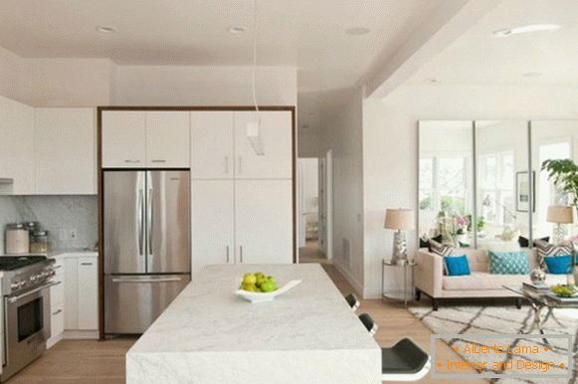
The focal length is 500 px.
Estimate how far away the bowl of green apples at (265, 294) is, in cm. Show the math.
Edge pixels: (242, 298), (299, 279)
Real span ≈ 32.1 cm
Span in the image = √((299 - 242)² + (298 - 279)²) = 60 px
Depth = focal length × real span / span in the image = 500 × 32.1 / 60 = 267.5 cm
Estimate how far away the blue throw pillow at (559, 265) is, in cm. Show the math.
Edge pixels: (544, 264), (572, 264)
Real span ≈ 34.9 cm
Span in the image = 572 - 544 = 28 px
Depth = focal length × real span / span in the image = 500 × 34.9 / 28 = 623.2 cm
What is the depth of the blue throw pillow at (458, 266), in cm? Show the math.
Edge pixels: (444, 265), (469, 265)
Real span ≈ 30.5 cm
Span in the image = 469 - 444 = 25 px
Depth = focal length × real span / span in the image = 500 × 30.5 / 25 = 610.0 cm
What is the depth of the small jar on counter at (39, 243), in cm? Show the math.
Edge pixels: (39, 229), (39, 254)
Real span ≈ 24.2 cm
Span in the image = 254 - 229 = 25 px
Depth = focal length × real span / span in the image = 500 × 24.2 / 25 = 484.0 cm
